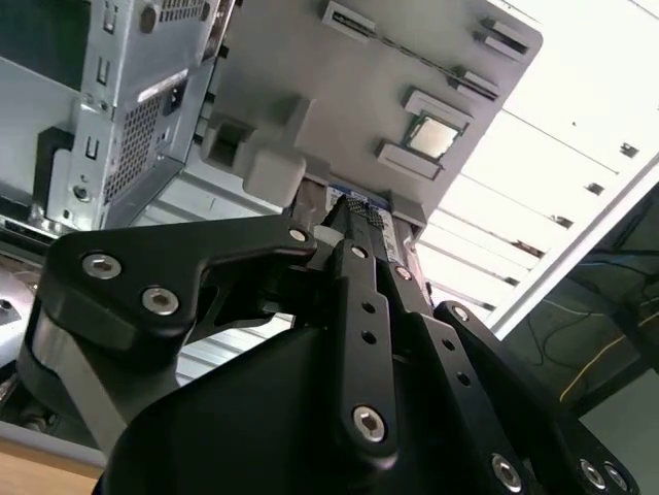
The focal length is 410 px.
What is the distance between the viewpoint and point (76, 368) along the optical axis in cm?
6.9

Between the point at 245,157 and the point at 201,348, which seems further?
the point at 201,348

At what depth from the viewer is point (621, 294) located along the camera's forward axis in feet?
4.646

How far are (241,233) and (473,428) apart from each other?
0.066 m

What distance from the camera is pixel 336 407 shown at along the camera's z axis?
0.064 meters

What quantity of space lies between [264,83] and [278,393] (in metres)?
0.308

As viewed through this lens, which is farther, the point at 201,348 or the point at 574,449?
the point at 201,348

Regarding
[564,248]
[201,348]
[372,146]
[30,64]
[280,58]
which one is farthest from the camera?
[201,348]

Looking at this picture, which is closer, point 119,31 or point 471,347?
point 471,347

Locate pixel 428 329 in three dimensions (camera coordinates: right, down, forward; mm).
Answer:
(24, 20, 96)

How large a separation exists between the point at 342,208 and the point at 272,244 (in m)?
0.062

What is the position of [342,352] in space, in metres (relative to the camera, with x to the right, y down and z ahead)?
(0.003, 0.020, 0.076)

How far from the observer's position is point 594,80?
32.6cm

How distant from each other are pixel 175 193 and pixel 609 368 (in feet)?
6.192

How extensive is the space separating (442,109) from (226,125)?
0.177m

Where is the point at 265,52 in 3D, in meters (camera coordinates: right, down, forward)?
(-0.049, -0.152, 0.319)

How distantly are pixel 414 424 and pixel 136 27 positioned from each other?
18.1cm

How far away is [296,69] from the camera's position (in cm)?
32.5

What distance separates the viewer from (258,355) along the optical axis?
7.7cm

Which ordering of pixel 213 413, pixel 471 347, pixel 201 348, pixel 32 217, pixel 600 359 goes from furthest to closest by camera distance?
pixel 600 359 → pixel 201 348 → pixel 32 217 → pixel 471 347 → pixel 213 413

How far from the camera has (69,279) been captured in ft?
0.219

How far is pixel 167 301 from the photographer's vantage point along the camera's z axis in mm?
72

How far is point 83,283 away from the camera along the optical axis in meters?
0.067
